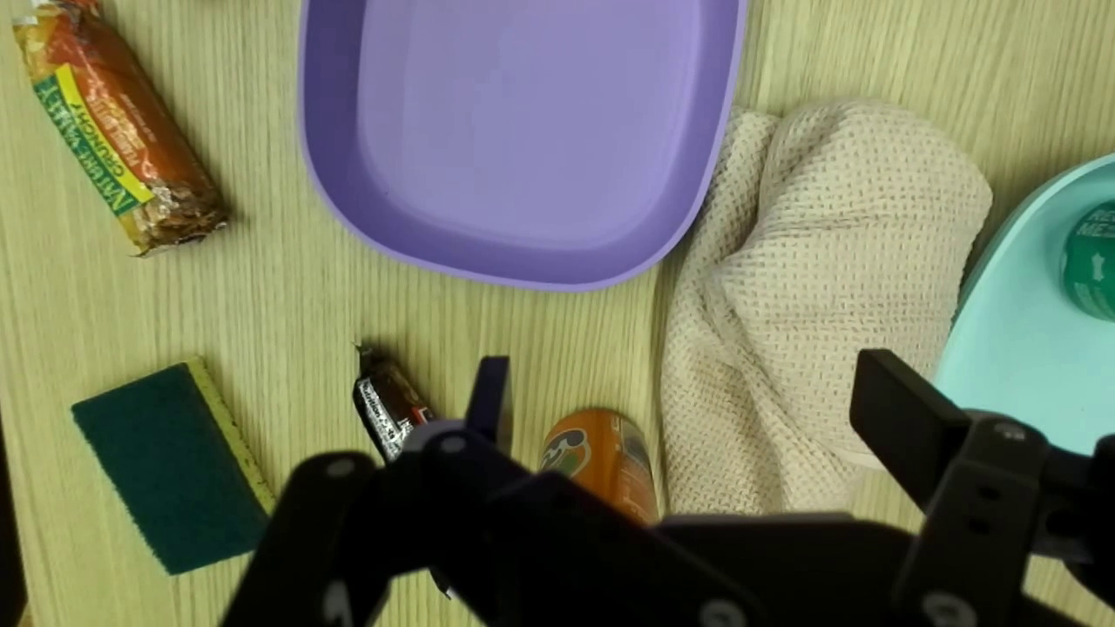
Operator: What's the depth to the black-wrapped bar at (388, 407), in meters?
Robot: 0.312 m
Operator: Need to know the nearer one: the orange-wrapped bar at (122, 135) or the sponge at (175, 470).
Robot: The orange-wrapped bar
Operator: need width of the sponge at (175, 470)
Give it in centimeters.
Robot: 7.2 cm
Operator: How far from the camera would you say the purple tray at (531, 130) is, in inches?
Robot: 11.9 in
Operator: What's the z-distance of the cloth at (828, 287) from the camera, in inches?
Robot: 9.7 in
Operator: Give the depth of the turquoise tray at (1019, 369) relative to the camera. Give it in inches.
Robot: 12.3 in
